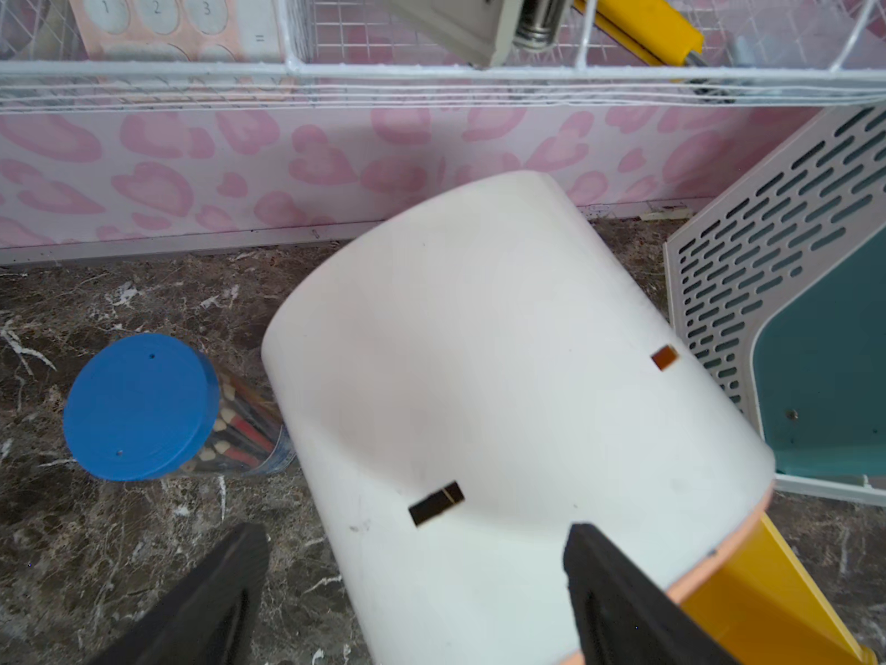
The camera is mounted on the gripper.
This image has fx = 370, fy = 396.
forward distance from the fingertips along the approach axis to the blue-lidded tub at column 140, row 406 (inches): 3.4
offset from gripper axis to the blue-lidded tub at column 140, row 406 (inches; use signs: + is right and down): (-5.3, 1.0)
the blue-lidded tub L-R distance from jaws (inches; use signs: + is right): -5.3
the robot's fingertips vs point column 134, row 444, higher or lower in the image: lower
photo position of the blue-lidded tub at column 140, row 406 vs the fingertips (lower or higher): higher
